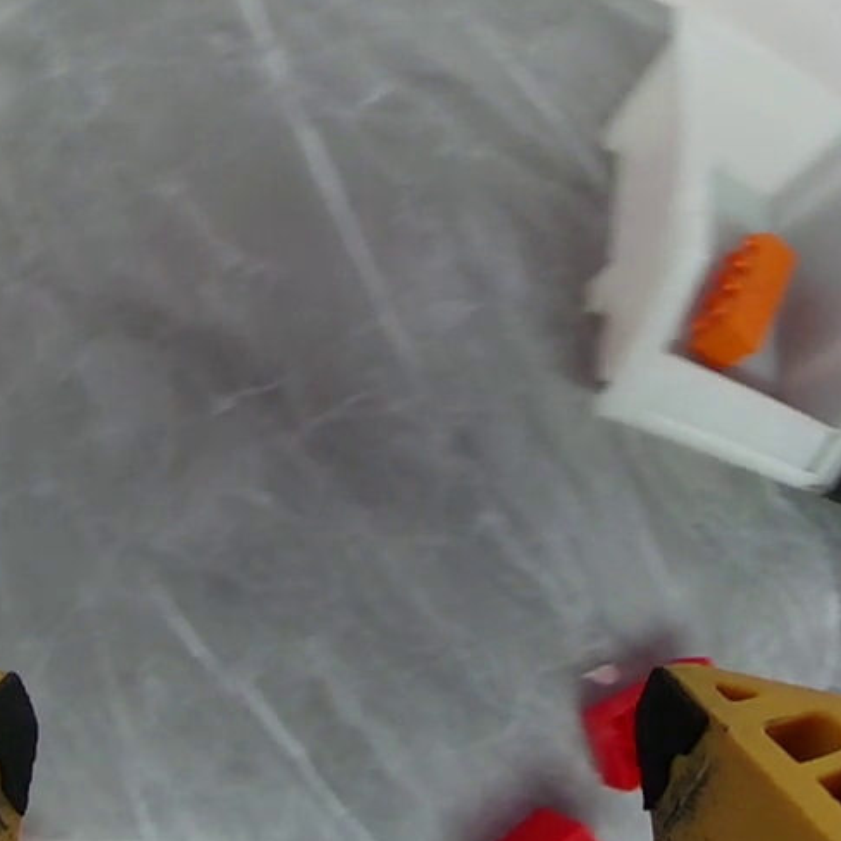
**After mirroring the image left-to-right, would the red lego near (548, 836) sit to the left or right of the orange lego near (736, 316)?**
right

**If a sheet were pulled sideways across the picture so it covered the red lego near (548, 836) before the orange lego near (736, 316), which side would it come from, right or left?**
left

